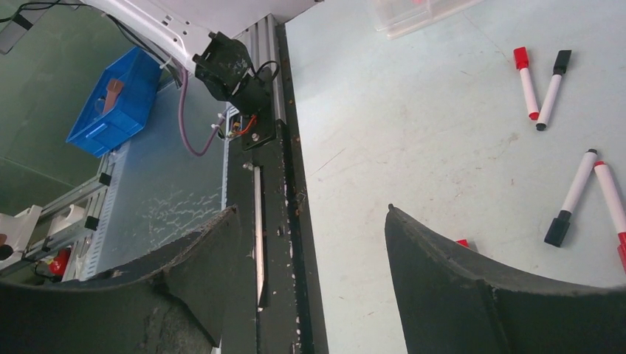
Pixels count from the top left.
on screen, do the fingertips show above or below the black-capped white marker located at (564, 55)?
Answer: The fingertips appear below the black-capped white marker located at (564, 55) in the image.
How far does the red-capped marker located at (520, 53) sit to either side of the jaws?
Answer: The left-right offset of the red-capped marker located at (520, 53) with respect to the end effector is 25.5 cm to the right.
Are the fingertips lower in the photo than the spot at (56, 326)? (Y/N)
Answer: N.
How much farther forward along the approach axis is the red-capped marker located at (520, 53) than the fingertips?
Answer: Measured along the approach axis, the fingertips are short of the red-capped marker located at (520, 53) by 28.1 cm.
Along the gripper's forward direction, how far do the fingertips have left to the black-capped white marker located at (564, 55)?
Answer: The remaining forward travel before the fingers are even with the black-capped white marker located at (564, 55) is 25.2 cm.
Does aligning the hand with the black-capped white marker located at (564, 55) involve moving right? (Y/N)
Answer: Y
